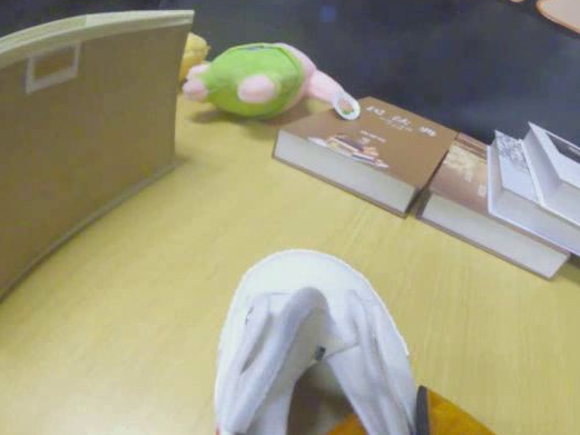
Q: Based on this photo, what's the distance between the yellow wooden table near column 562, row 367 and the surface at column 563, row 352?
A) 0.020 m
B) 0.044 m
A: A
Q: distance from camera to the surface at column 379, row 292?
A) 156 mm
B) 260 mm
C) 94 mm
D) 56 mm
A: B
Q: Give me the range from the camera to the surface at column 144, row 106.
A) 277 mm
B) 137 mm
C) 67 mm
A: A
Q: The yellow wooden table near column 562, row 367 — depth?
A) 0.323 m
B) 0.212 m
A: B
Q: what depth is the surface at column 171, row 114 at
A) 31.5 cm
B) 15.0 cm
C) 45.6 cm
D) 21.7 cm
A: A
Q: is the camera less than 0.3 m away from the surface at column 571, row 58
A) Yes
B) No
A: B
